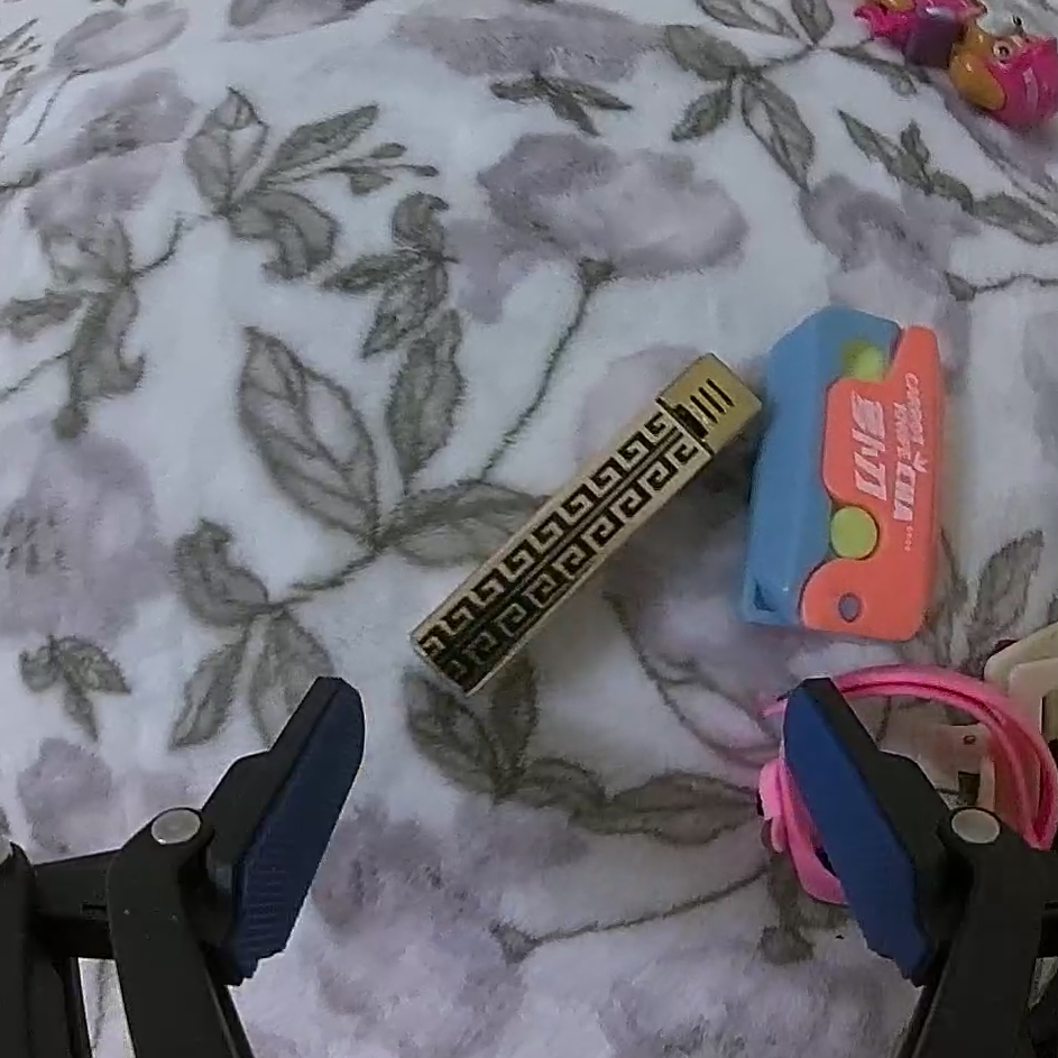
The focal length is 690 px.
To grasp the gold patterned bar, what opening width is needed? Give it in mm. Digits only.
15
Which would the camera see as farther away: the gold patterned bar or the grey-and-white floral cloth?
grey-and-white floral cloth
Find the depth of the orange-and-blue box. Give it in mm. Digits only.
130
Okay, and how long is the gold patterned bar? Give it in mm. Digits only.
81
